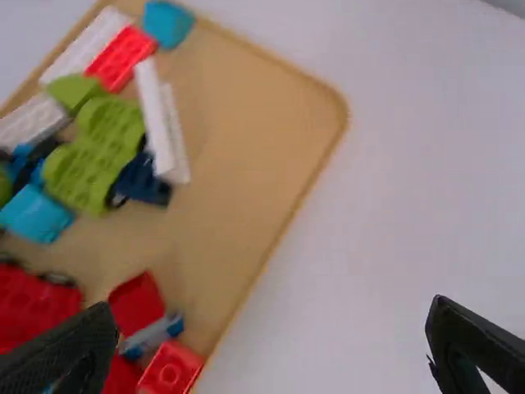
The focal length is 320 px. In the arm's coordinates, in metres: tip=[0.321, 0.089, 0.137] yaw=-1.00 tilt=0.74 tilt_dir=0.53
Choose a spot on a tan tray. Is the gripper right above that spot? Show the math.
Tan tray: pixel (246, 147)
Spot straight below the gripper: (262, 301)
Offset right in the image ≈ -0.016 m
Offset up in the image ≈ 0.131 m
Image right, in the arm's axes = (cos(yaw), sin(yaw)) = (cos(-1.00), sin(-1.00)) = (0.540, -0.841)
Image up, in the arm's axes = (-sin(yaw), cos(yaw)) = (0.841, 0.540)
Move = offset right × image right + offset up × image up = -0.016 × (0.540, -0.841) + 0.131 × (0.841, 0.540) = (0.102, 0.084) m
Goal = tip + move = (0.321, 0.089) + (0.102, 0.084) = (0.423, 0.173) m
Length of the move = √(0.102² + 0.084²) = 0.132 m
Lined up (within 0.02 m)? 0.132 ≥ 0.02, so no
